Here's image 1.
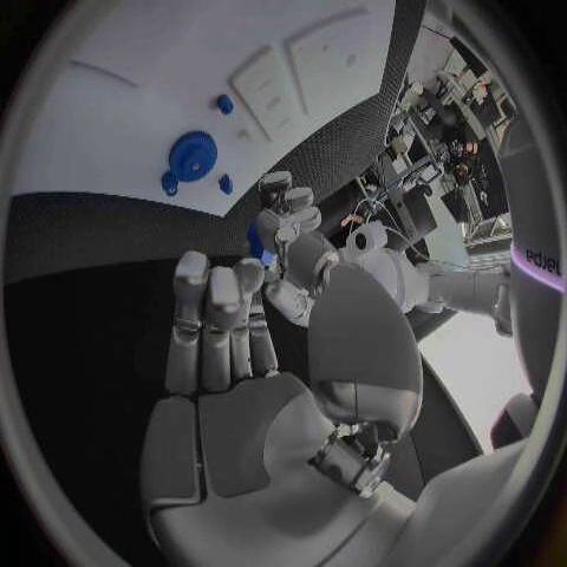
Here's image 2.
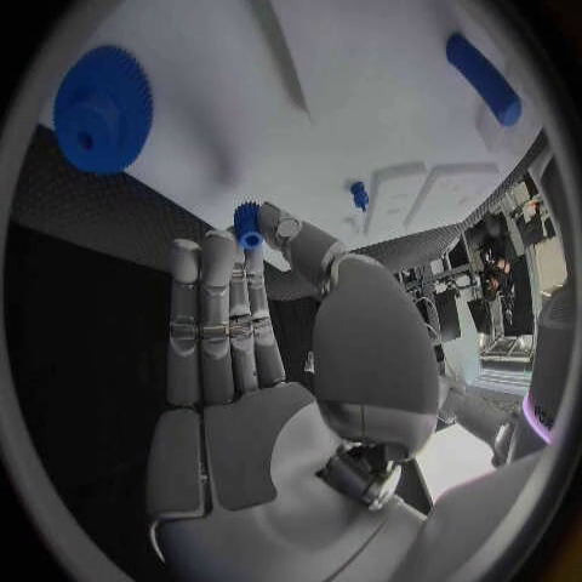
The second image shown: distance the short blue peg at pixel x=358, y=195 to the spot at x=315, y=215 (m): 0.05
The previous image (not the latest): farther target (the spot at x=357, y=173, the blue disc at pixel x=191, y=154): spot at x=357, y=173
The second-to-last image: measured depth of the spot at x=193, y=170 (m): 0.16
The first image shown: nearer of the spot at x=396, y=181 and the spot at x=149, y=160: spot at x=149, y=160
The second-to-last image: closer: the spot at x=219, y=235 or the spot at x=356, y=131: spot at x=356, y=131
